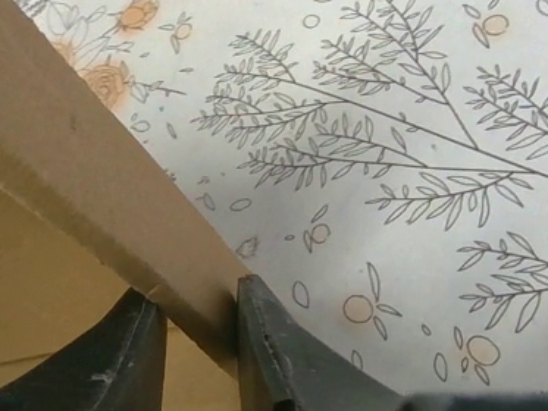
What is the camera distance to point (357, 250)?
188 mm

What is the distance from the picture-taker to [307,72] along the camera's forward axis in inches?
8.74

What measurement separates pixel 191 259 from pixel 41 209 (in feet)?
0.142

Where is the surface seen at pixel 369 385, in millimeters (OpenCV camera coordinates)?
(12, 24, 85)

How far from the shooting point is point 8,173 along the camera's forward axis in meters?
0.087

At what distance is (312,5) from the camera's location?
234 mm

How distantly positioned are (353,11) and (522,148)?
3.10 inches

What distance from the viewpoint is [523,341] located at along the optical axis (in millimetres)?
162

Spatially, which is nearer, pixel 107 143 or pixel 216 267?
pixel 107 143

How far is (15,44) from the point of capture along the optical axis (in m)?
0.097

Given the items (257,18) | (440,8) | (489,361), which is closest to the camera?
(489,361)

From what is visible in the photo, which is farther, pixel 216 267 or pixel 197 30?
pixel 197 30

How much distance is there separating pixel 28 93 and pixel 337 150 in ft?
0.403

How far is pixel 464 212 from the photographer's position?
181mm

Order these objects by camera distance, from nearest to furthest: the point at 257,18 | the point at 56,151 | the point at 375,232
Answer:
the point at 56,151
the point at 375,232
the point at 257,18

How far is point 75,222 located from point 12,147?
0.017 meters

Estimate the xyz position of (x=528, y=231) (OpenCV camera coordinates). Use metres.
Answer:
(0.065, 0.007, 0.173)

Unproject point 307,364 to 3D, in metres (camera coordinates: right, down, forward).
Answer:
(0.005, 0.023, 0.091)

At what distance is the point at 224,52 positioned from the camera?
0.241 meters

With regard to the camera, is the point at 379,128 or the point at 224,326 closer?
the point at 224,326

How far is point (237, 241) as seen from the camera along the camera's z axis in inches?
8.06

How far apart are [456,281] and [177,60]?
138 mm

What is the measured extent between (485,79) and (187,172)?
0.331 ft
